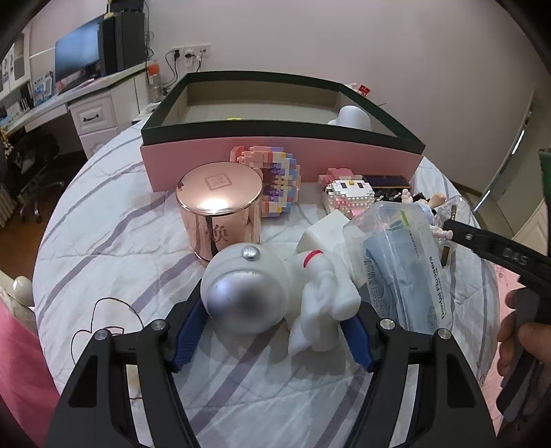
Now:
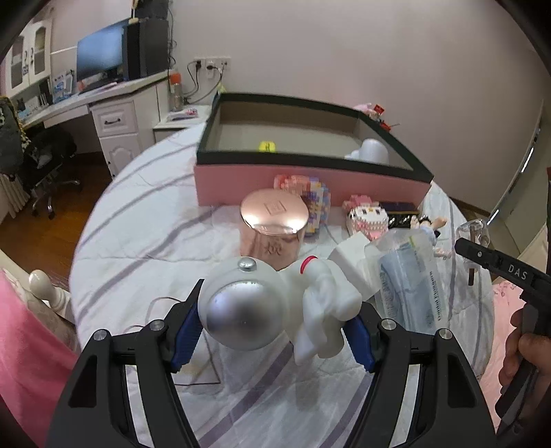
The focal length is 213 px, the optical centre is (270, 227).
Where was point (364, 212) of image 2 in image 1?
[343, 186]
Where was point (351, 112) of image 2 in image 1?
[330, 85]
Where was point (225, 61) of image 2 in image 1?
[204, 48]
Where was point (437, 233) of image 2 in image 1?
[434, 212]
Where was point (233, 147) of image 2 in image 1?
hidden
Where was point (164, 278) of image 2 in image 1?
[108, 275]
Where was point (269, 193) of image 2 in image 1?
[214, 166]
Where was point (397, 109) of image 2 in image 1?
[384, 89]
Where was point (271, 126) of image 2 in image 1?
[242, 104]
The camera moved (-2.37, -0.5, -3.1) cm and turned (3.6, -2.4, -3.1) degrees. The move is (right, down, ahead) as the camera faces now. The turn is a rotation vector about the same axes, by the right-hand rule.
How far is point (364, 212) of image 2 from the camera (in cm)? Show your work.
In image 1: (343, 186)
Lens distortion: too large to triangulate
Depth by eye ≈ 18.8 cm
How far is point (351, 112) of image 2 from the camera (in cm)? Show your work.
In image 1: (330, 85)
Lens distortion: too large to triangulate
Depth by eye ≈ 35.7 cm
